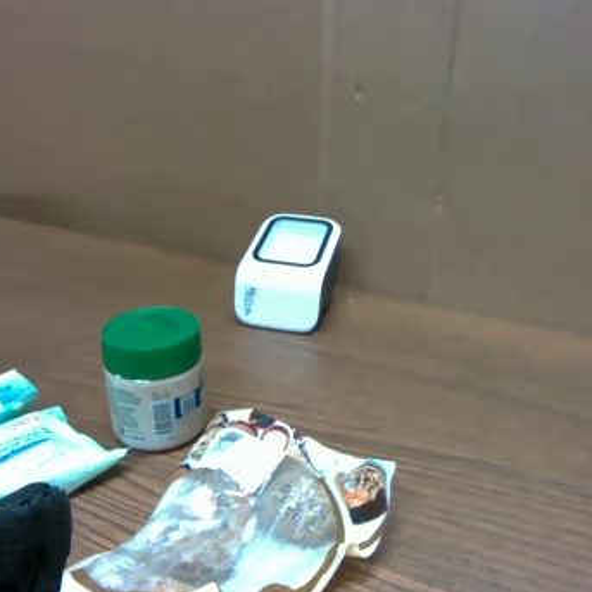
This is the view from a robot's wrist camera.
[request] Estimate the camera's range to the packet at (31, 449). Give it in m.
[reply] 0.345
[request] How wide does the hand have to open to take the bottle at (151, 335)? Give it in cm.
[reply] 6.3
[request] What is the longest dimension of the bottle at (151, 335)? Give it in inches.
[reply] 3.9
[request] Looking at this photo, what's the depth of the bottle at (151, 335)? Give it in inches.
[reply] 14.7
